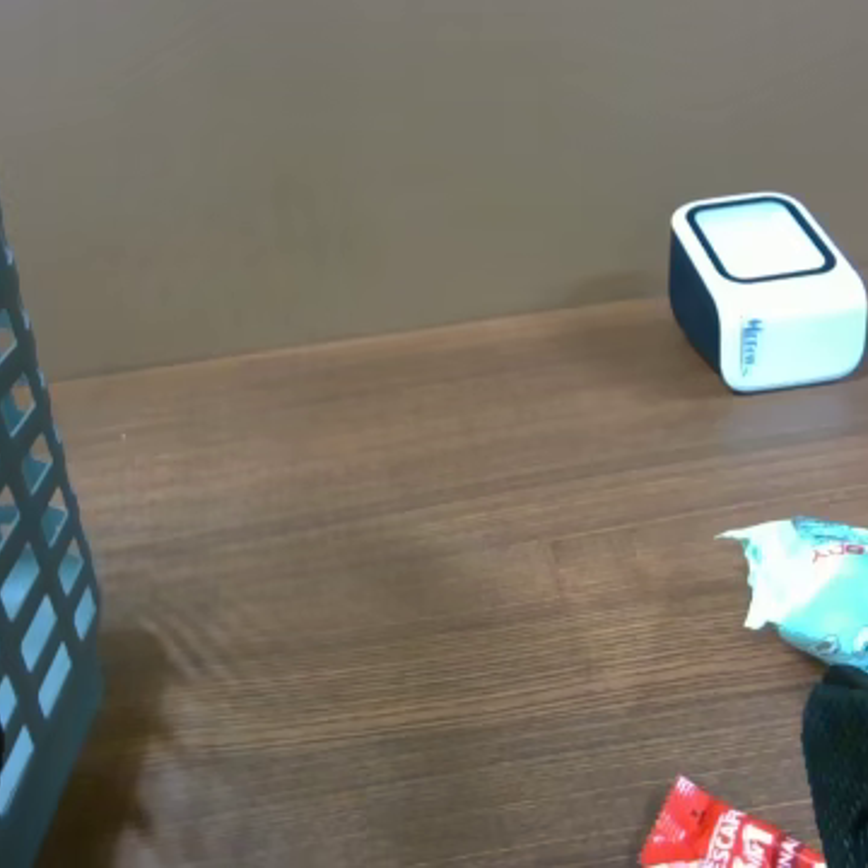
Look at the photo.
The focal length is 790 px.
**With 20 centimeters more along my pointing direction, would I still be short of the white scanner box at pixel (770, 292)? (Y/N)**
Y.

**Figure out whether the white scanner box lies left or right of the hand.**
Hmm, right.

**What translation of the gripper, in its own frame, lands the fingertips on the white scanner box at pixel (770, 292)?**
Shift 21.1 centimeters to the right, 5.3 centimeters down and 37.5 centimeters forward.

